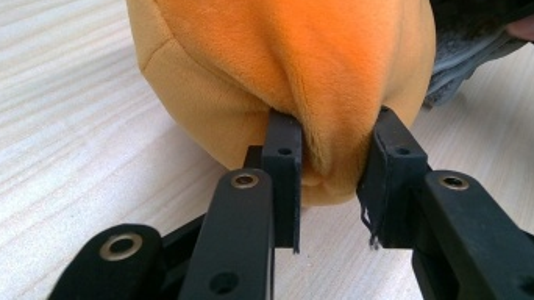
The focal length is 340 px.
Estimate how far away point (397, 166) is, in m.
0.075
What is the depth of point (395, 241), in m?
0.082
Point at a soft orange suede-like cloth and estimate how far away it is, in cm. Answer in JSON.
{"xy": [281, 17], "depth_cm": 8.1}
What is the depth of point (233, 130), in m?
0.102
